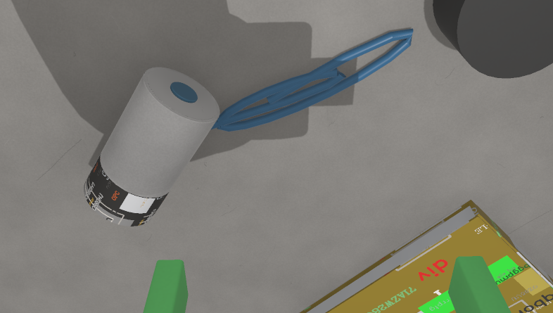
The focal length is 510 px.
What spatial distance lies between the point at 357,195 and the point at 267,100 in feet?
0.228

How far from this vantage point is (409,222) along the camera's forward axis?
26.3 centimetres

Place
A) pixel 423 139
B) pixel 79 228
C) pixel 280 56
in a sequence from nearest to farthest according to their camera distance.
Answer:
pixel 280 56 → pixel 423 139 → pixel 79 228

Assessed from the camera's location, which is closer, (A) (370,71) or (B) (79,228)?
(A) (370,71)

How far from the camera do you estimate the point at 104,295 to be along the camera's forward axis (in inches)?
11.21

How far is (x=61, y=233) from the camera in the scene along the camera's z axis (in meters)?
0.257

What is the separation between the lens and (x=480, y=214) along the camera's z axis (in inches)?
9.74

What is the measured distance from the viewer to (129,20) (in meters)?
0.197

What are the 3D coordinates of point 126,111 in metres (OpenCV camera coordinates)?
(-0.057, -0.017, 0.195)

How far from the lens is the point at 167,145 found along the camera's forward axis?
19.1cm

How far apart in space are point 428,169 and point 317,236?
0.066 meters

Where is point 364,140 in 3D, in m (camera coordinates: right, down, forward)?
(0.040, -0.007, 0.233)

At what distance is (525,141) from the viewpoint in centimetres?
23.7

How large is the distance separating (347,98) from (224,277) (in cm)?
12.5

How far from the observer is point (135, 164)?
0.196 metres

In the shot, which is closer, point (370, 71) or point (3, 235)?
point (370, 71)

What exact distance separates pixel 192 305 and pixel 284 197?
0.094m
